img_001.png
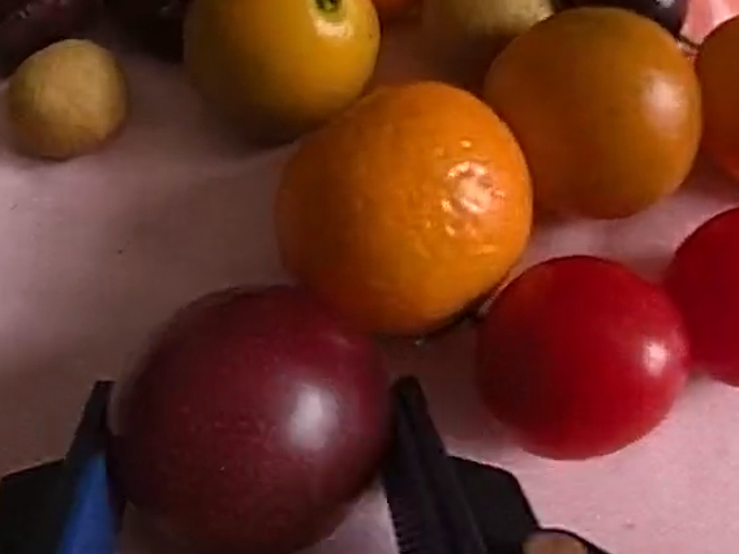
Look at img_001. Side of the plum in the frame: left.
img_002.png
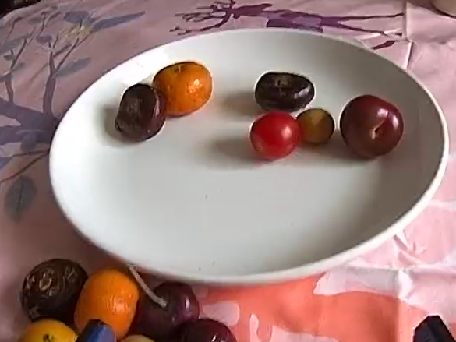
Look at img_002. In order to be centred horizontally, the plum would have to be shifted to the left.
